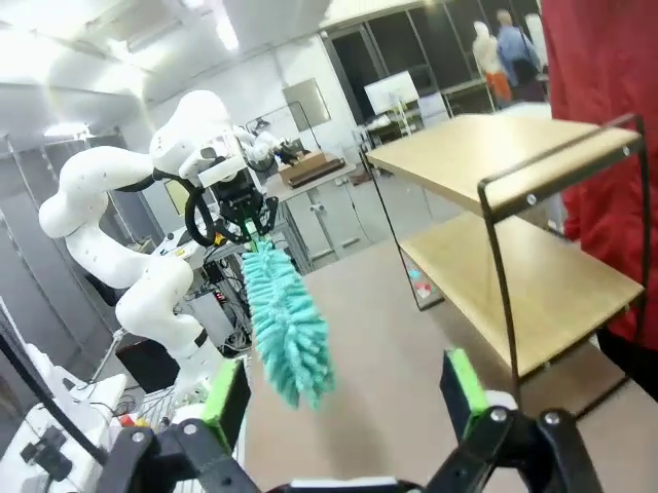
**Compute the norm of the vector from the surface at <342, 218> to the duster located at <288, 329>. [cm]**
approximately 387.3 centimeters

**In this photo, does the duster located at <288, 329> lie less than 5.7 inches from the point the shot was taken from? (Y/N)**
N

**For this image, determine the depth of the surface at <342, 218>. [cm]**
approximately 416.2 centimeters

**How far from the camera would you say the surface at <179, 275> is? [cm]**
approximately 89.0 centimeters

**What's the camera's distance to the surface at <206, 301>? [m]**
approximately 2.426 meters

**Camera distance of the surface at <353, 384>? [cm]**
approximately 63.6 centimeters

